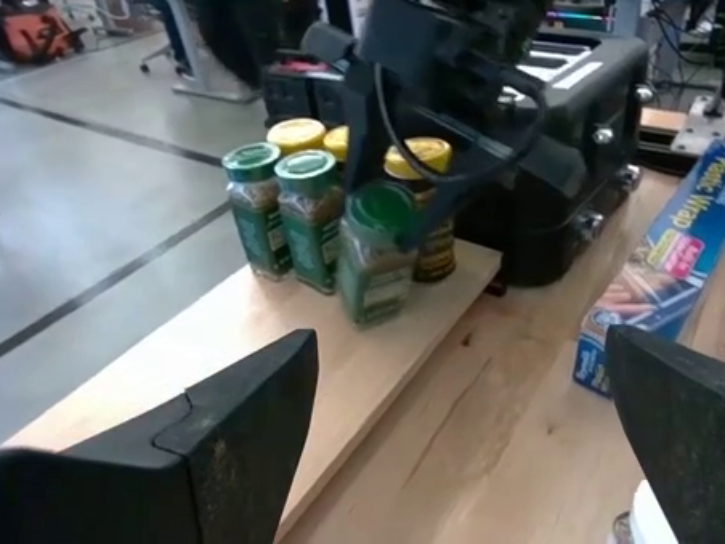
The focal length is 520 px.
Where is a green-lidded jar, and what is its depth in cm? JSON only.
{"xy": [305, 169], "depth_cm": 37.7}
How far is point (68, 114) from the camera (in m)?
3.644
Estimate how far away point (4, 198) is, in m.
2.656
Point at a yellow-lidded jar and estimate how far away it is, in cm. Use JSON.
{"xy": [295, 135], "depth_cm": 42.4}
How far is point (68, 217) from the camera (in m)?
2.442
